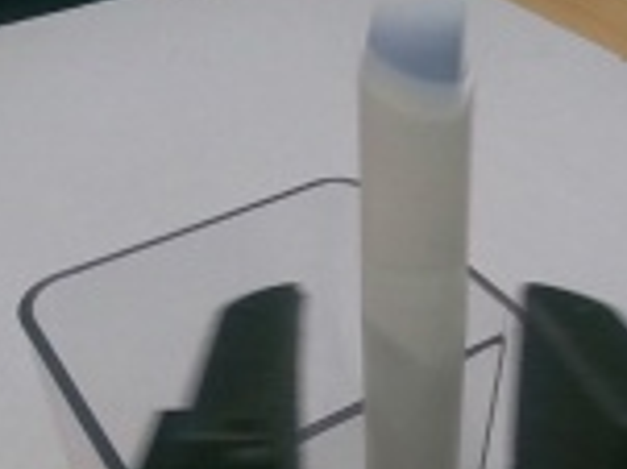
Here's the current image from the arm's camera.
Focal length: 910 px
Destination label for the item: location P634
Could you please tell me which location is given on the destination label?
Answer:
P634
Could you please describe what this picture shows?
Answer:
A pale, upright cylinder with a bluish-white top stands between two dark gripper jaws, above a white surface marked with dark outlines.
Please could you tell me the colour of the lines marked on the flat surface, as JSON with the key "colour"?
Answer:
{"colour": "dark grey"}
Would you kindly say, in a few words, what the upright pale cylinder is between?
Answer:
Between the two gripper jaws
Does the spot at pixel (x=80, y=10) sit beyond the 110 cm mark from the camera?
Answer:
Nope.
